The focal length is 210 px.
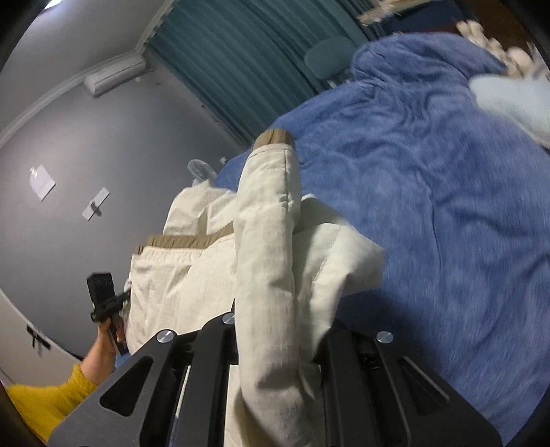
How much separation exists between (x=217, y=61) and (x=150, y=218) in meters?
1.838

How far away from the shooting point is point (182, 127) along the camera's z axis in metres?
2.116

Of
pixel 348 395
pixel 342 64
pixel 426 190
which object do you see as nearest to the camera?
pixel 348 395

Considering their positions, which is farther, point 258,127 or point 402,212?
point 258,127

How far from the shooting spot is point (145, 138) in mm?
1763

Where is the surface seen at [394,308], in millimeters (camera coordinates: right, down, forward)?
(156, 109, 231)

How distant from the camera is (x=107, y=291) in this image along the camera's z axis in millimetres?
373

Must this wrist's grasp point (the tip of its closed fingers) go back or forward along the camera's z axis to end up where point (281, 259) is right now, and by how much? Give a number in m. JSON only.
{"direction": "back", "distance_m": 0.046}

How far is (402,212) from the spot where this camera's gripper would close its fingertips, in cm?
30.2

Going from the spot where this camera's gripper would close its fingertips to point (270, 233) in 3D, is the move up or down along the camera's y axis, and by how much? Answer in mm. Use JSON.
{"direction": "up", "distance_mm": 33}

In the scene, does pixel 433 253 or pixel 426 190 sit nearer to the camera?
pixel 433 253

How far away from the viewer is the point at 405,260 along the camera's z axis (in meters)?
0.266

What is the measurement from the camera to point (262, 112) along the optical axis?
2.195 meters

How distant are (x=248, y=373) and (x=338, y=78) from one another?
4.901 ft

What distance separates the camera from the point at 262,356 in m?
0.066

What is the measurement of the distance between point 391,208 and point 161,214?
74.38 inches

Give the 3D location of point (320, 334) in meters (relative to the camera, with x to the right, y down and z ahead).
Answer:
(0.018, 0.045, 0.078)

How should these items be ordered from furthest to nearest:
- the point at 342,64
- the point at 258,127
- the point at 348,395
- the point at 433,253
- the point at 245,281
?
the point at 258,127 > the point at 342,64 > the point at 433,253 > the point at 245,281 > the point at 348,395

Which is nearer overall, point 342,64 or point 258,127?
point 342,64

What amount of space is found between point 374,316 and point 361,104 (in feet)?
2.309

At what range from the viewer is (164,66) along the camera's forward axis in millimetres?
1841

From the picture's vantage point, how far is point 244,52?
1.664 meters

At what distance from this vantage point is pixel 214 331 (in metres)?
0.077

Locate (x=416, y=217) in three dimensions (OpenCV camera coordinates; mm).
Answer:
(234, -13, 296)

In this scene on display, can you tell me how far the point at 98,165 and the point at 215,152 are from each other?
139.5 centimetres

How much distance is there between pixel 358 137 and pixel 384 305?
0.462 meters

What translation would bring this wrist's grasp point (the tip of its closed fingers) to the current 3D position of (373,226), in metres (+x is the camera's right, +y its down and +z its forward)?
(0.178, -0.036, 0.230)
